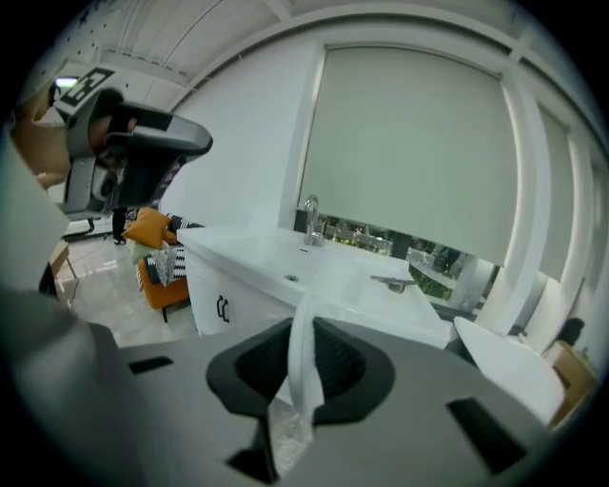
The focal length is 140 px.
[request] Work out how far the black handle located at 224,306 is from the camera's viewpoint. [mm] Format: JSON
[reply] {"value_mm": 493}
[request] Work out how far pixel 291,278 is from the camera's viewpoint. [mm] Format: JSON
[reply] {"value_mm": 666}
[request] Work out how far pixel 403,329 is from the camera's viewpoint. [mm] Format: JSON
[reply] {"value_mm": 229}
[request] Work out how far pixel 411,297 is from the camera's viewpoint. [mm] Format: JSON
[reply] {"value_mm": 381}
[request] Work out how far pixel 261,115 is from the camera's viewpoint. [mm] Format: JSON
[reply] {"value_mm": 787}
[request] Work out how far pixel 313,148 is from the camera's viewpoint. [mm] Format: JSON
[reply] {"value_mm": 880}
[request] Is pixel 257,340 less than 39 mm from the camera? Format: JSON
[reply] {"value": false}
